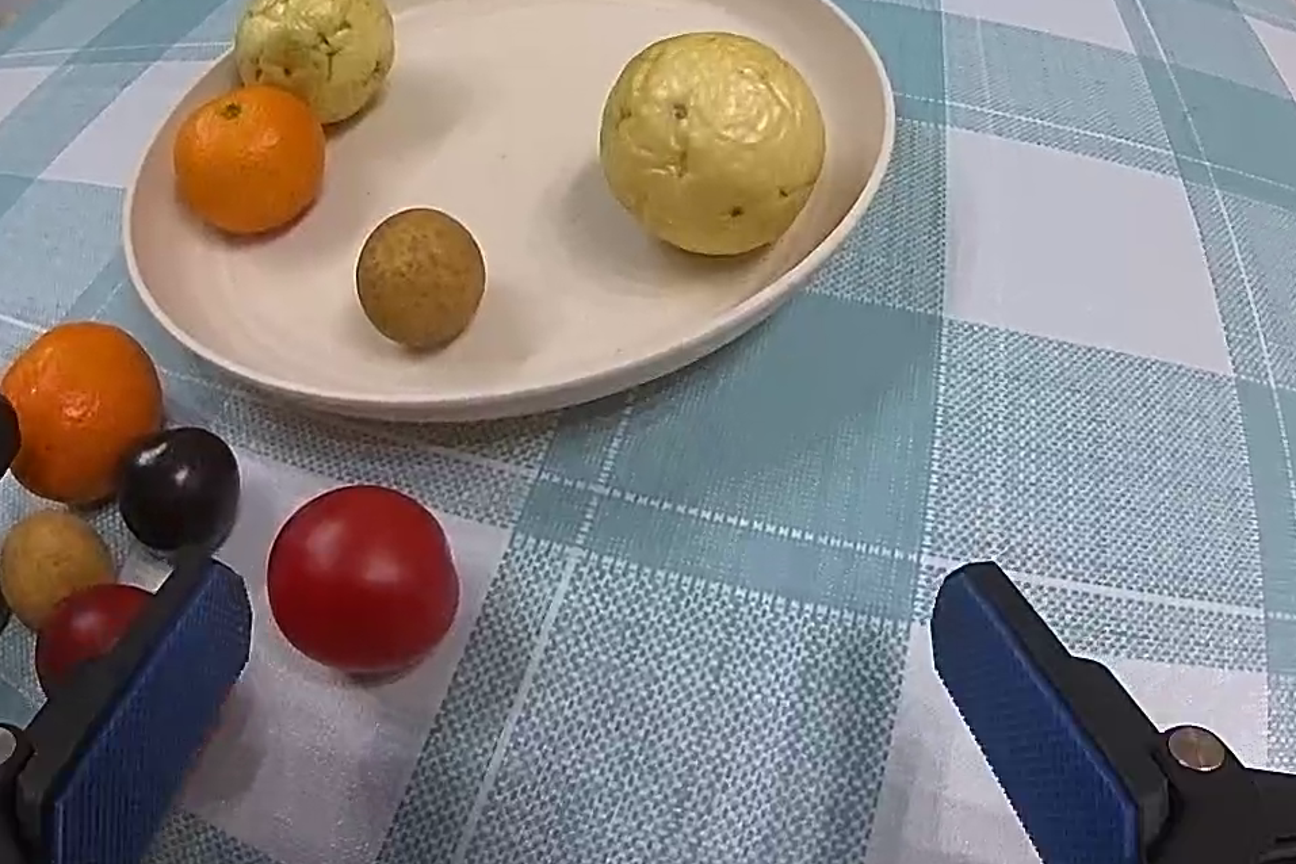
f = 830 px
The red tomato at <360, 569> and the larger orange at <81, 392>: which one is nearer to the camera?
The red tomato

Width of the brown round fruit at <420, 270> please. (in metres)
Around 0.028 metres

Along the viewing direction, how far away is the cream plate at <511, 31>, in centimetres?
Around 27.3 centimetres

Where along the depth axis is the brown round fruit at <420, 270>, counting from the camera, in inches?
Around 6.6 inches

